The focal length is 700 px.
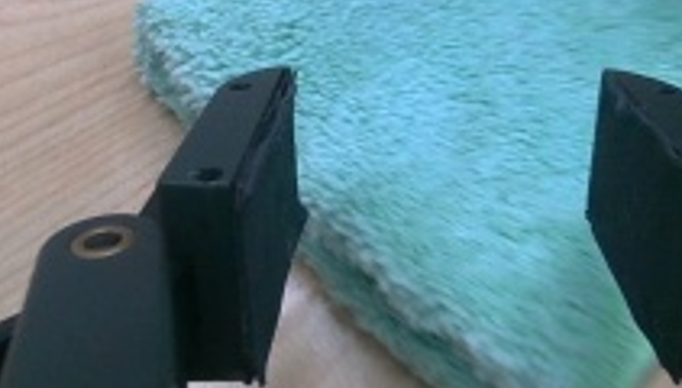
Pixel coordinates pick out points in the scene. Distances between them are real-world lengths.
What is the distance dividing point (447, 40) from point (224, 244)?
107mm

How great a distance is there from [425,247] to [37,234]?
79 mm

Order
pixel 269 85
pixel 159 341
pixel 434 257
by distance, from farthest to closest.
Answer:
pixel 434 257, pixel 269 85, pixel 159 341

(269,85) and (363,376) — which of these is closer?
(269,85)

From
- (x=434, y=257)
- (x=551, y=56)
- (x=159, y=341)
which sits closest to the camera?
(x=159, y=341)

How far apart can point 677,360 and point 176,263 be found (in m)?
0.055

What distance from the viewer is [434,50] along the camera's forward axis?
0.535 feet

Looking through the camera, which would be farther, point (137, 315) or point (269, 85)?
point (269, 85)

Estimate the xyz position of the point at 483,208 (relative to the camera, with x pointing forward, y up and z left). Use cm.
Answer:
(14.2, -0.3, -2.9)

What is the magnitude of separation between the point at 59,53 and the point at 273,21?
2.11 inches

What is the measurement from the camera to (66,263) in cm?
6.8

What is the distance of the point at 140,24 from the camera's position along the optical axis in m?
0.156

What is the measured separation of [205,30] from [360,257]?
0.057 m

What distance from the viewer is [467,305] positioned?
0.131m

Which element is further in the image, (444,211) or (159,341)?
(444,211)

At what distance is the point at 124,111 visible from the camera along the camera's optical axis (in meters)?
0.162

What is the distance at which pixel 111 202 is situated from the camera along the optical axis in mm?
152

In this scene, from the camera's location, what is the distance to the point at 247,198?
2.93 inches

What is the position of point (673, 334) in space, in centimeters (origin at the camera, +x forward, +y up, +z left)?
(7.6, -1.6, -3.7)

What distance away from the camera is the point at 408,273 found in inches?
5.23

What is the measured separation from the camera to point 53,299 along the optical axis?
0.064m

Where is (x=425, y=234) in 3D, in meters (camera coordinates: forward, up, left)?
(0.137, -0.008, -0.017)

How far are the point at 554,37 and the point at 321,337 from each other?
0.092 metres
